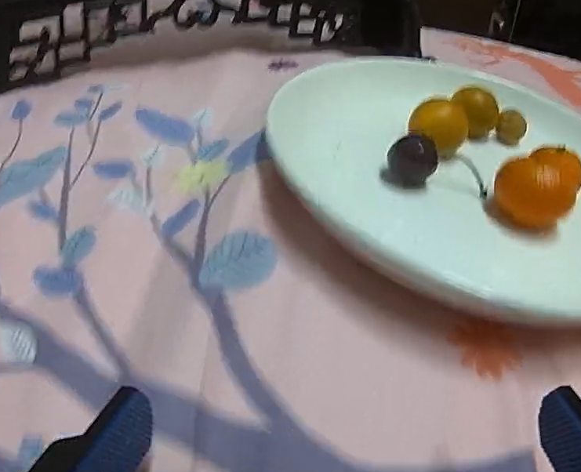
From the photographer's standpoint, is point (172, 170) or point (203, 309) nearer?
point (203, 309)

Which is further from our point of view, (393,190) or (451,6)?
(451,6)

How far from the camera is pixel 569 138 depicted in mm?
310

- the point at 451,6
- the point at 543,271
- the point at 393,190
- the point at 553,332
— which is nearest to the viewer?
the point at 553,332

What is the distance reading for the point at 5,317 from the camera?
17.5 centimetres

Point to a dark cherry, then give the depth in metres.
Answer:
[413, 158], 0.244 metres

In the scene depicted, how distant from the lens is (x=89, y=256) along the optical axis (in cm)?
20.3

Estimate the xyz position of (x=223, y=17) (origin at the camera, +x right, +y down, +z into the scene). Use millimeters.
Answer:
(-69, -211, 433)

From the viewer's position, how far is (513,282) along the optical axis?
0.21 m

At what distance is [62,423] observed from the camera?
14.4 centimetres

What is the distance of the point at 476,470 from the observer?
0.14 m

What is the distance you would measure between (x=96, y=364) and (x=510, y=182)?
0.21 m

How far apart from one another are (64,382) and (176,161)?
5.72 inches

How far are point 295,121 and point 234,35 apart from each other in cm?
20.4

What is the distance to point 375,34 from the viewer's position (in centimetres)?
41.0

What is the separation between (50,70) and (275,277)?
0.872 ft

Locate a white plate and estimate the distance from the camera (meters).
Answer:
[343, 163], 0.270 meters

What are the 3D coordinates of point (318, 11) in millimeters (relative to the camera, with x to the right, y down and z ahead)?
(21, -197, 391)

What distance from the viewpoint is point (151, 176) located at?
9.86 inches
